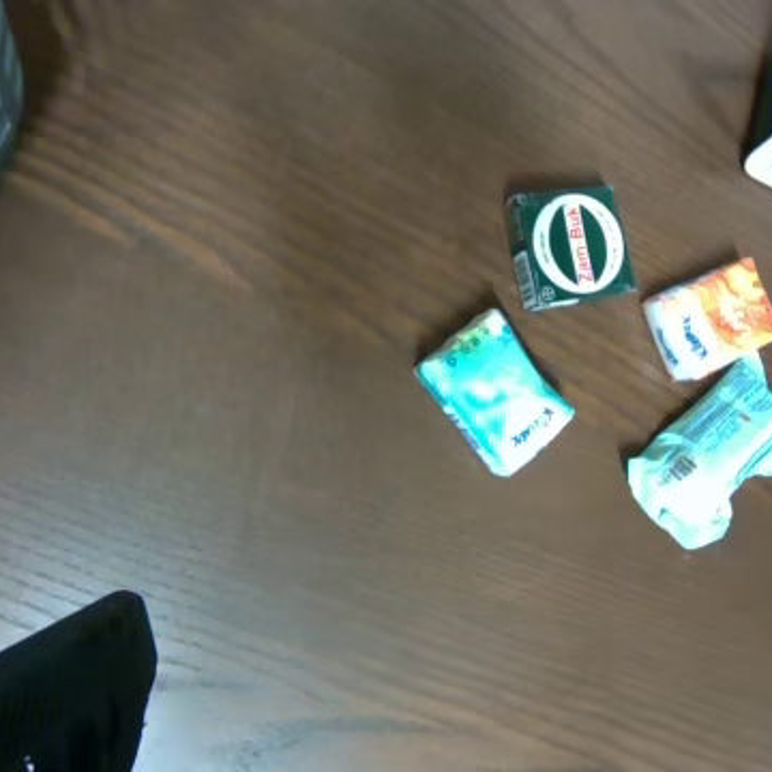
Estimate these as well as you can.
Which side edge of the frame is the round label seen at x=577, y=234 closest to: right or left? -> right
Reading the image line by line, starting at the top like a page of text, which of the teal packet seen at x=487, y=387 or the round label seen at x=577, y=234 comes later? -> the teal packet
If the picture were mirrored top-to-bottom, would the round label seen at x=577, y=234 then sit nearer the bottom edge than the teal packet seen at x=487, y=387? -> yes
